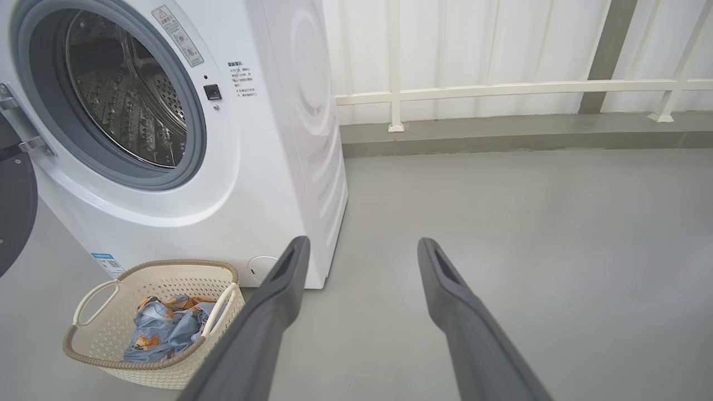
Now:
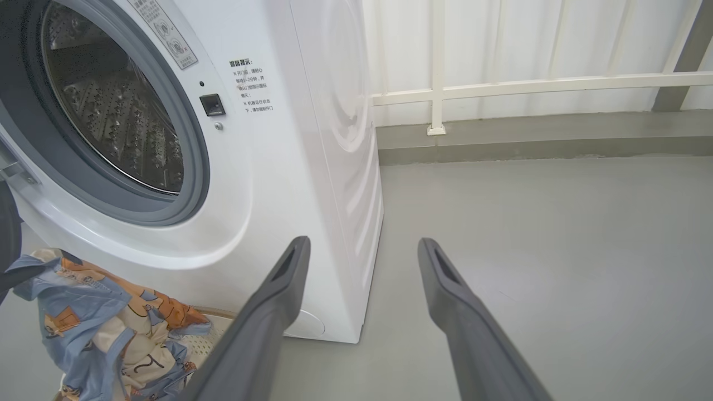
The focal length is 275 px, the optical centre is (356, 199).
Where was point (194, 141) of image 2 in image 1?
[195, 119]
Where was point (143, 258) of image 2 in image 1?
[143, 221]
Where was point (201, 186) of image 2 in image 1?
[198, 156]
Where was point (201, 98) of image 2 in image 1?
[205, 87]
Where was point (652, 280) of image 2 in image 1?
[555, 240]
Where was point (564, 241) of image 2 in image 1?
[491, 214]
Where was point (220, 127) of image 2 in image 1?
[217, 108]
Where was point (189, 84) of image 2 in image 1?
[196, 77]
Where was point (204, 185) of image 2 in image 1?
[200, 156]
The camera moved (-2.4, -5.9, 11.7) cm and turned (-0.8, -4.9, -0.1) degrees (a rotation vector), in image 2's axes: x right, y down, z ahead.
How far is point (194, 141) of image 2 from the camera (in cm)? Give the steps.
Match in image 1: (195, 119)
Lens distortion: small
With the camera's turn undone = (195, 119) rotated by (0.8, 4.9, 0.1) degrees = (225, 118)
Disparity in x = 225 - 194 = 31 px
Pixels from centre = 225 - 356 = -131 px
Depth = (focal length · move right - pixels from centre · move ahead) / disparity = (275 · (-2.4) - (-131) · 11.7) / 31 = (-660 - (-1532.7)) / 31 = 872.7 / 31 = 28.2 cm
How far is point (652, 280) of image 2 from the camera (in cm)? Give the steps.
Match in image 1: (555, 240)
Lens distortion: too large to triangulate
Estimated depth ≈ 47.0 cm
